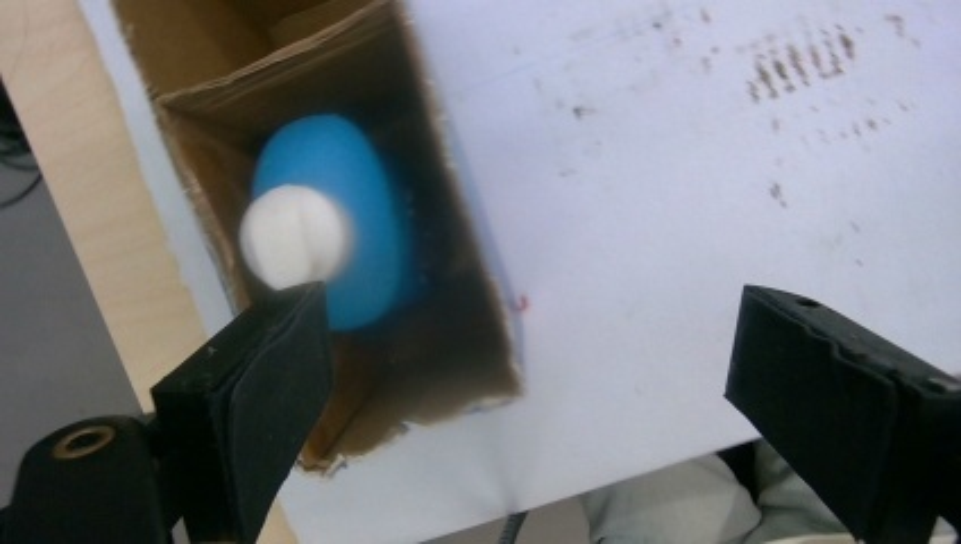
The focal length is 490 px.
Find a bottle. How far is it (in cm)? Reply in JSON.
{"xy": [325, 225], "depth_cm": 14.8}
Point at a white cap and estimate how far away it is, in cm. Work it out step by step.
Position in the image: (295, 225)
Endpoints: (240, 245), (349, 224)
Size in the image = sqrt((349 - 240)**2 + (245 - 224)**2) = 111 px
Physical size ~ 3.3 cm
Depth = focal length * physical size / size in the image = 490 * 3.3 / 111 = 14.6 cm
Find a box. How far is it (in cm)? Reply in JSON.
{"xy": [220, 100], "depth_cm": 19.2}
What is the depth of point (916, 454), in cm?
6.1
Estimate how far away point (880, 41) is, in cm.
32.0
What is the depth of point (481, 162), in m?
0.337
